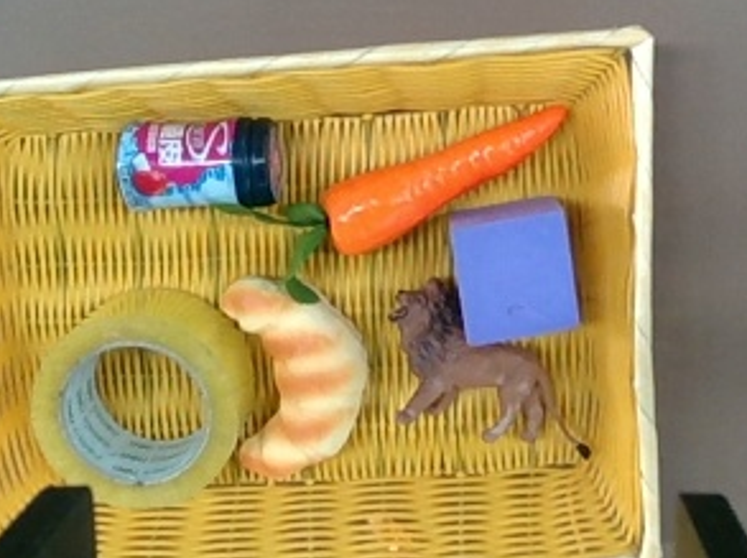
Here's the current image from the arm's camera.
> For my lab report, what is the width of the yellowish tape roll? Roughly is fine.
5 in
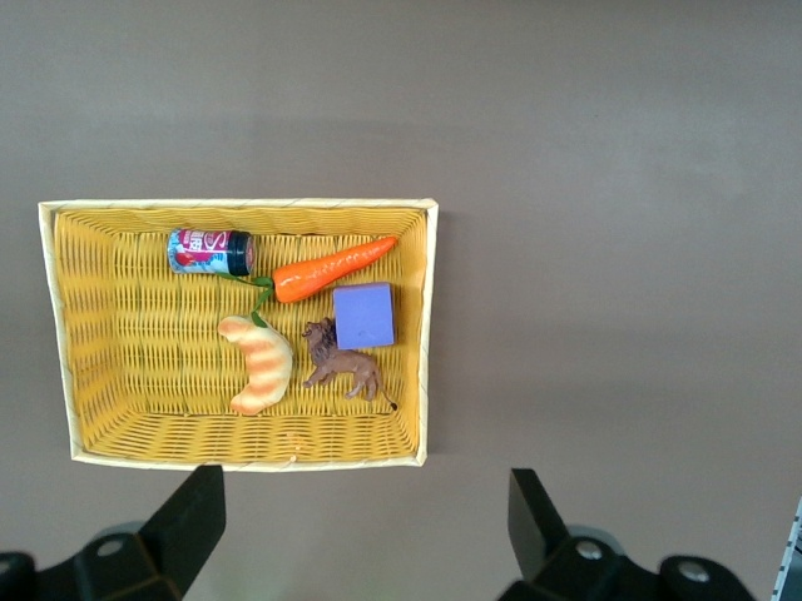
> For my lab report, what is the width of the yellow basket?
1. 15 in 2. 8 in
1.
